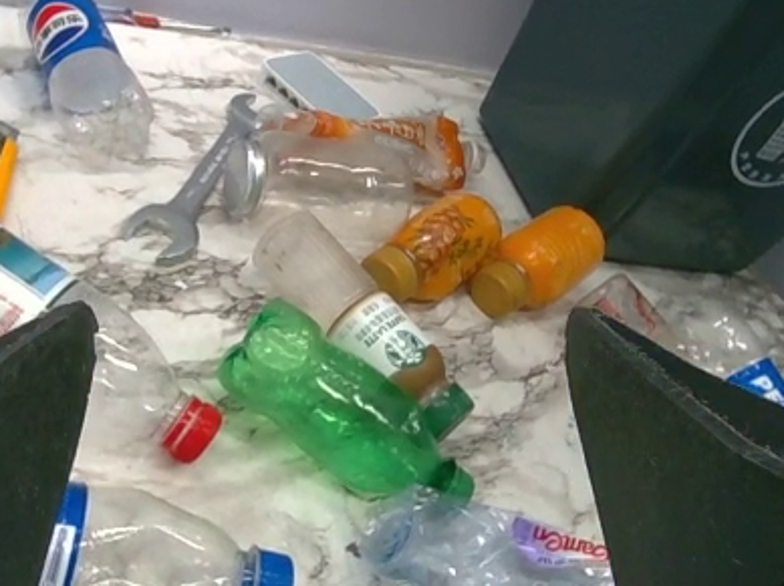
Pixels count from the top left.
- An arm moving in from the image's left side grabs the first object it reaches horizontally. Which is it, the blue-capped bottle at (x=101, y=103) or the green bottle at (x=333, y=405)?
- The blue-capped bottle.
- If the image were mirrored left to right before planning, on which side, right or left, would the blue-capped bottle at (x=101, y=103) appear?
- Right.
- Moving the blue-capped bottle at (x=101, y=103) and the blue cap at (x=267, y=572) only sideways so that one eclipses the other as seen from the camera, which gets eclipsed, the blue cap at (x=267, y=572) or the blue-capped bottle at (x=101, y=103)?
- The blue-capped bottle.
- The blue cap at (x=267, y=572) would end up on which side, right or left, if the picture were turned through 360°?
- Left.
- Calling sorted(objects, key=lambda o: o.y) on pixel coordinates with y pointing down, which is first, the blue-capped bottle at (x=101, y=103) or the blue cap at (x=267, y=572)?
- The blue-capped bottle.
- If the photo were a map with north at the top, would the blue-capped bottle at (x=101, y=103) be south of the blue cap at (x=267, y=572)?
- No.
